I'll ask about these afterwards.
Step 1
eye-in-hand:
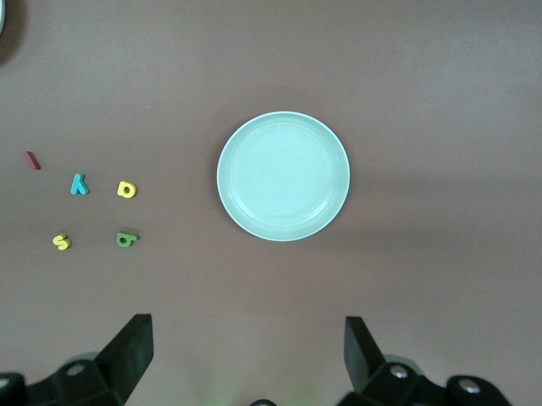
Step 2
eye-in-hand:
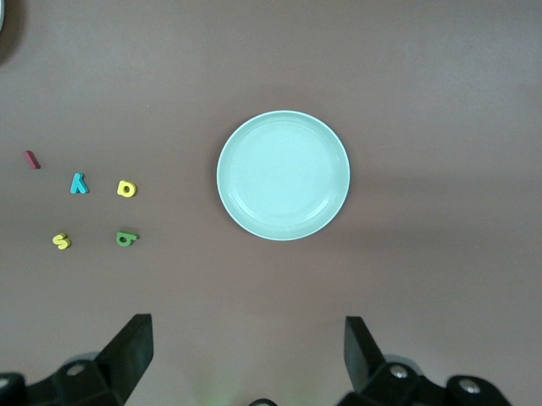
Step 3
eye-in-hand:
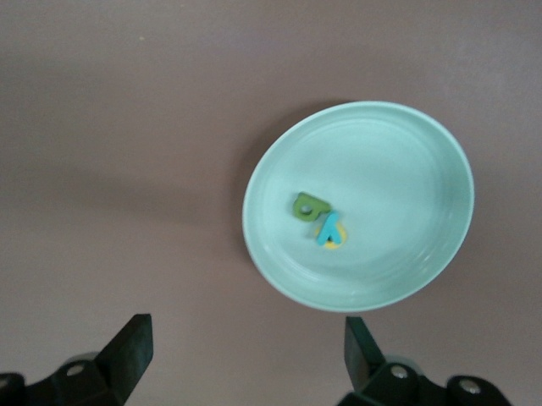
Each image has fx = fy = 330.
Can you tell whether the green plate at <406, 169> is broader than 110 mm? yes
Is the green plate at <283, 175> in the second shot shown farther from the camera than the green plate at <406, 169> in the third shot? yes
